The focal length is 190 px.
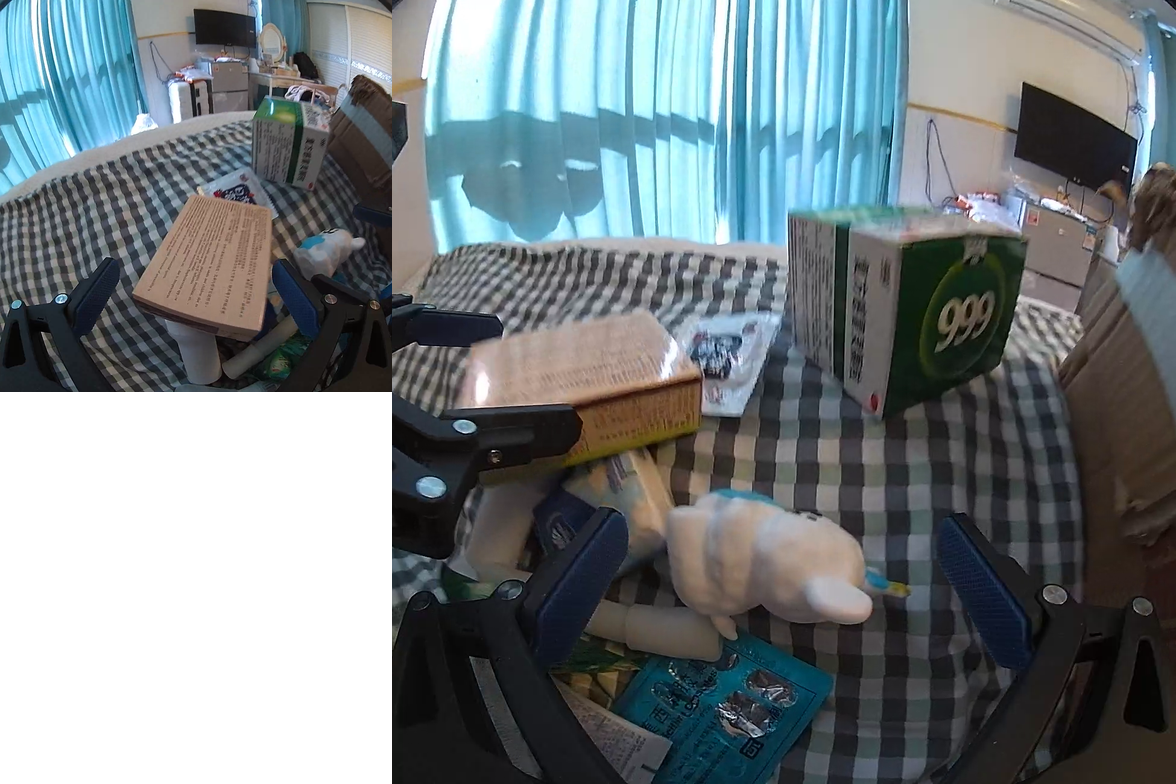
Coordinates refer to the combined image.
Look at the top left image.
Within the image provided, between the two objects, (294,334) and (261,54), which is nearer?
(294,334)

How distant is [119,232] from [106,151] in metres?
0.17

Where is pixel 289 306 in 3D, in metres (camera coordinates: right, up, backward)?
(0.050, -0.057, -0.076)

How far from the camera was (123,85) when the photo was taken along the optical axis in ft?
4.95

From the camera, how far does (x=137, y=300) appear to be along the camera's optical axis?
3.47 inches

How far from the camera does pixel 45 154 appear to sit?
1.10m

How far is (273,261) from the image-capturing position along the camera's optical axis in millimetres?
154

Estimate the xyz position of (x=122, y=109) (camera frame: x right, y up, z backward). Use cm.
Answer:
(-74.2, 90.1, -166.5)

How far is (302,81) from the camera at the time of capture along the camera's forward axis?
1.56 metres

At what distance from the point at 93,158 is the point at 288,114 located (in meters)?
0.28

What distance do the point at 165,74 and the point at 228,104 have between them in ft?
2.25

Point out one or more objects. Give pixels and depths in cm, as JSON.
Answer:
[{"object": "checked cloth", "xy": [82, 217], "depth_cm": 19.5}, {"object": "flat tan box", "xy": [211, 262], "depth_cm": 10.5}, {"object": "printed sachet", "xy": [238, 190], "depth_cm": 18.3}, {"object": "white tube", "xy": [199, 355], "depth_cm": 10.8}]

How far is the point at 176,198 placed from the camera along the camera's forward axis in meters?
0.20

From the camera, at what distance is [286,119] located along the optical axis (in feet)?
0.49

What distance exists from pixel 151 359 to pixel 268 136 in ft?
0.82

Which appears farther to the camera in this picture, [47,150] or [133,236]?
[47,150]

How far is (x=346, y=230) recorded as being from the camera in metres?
0.17

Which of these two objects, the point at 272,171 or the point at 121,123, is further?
the point at 121,123
